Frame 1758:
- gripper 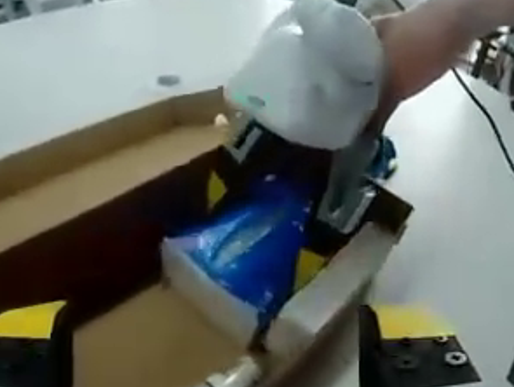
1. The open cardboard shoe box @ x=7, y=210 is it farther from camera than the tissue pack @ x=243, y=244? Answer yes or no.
yes
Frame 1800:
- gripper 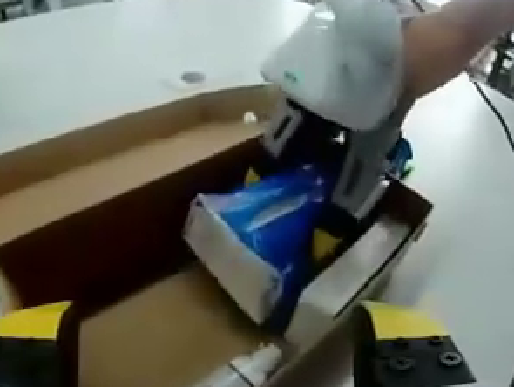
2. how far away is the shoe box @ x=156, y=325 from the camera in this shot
26.3 cm
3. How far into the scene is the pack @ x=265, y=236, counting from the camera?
24.1 cm
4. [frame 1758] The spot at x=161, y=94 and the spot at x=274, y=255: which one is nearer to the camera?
the spot at x=274, y=255
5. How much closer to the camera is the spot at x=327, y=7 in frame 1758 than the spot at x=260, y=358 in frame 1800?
8.5 cm
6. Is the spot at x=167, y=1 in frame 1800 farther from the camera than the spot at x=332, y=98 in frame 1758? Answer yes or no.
yes
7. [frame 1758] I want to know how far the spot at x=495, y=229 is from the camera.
40.4 cm
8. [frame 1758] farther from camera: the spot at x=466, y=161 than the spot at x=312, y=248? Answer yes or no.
yes
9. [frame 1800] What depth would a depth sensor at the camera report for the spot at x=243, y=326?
27.5 cm
